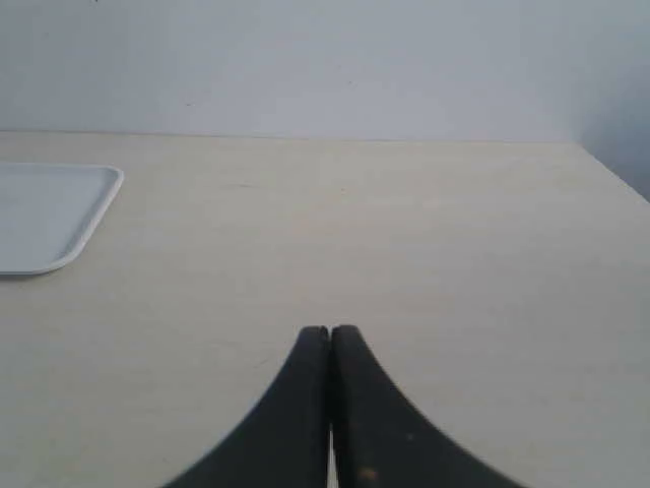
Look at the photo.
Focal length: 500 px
> Between point (638,128) and the white tray seen at (46,214), which is further from where the shot was taken?
A) point (638,128) B) the white tray seen at (46,214)
A) point (638,128)
> Which is closer to the camera if you compare point (527,44) and point (612,283)?
A) point (612,283) B) point (527,44)
A) point (612,283)
> does point (14,437) sit closer to the lens than point (547,176) does
A) No B) Yes
B) Yes
> Taking 20 inches as the threshold, is point (433,90) beyond it from the camera?
A) Yes B) No
A) Yes
> Along the viewing direction, how far away is point (348,159)?
A) 15.3 inches B) 25.3 inches
B) 25.3 inches
> I'd like to know the distance between point (638,128) and the white tray seen at (46,214).
A) 45.8 inches B) 29.8 inches
B) 29.8 inches
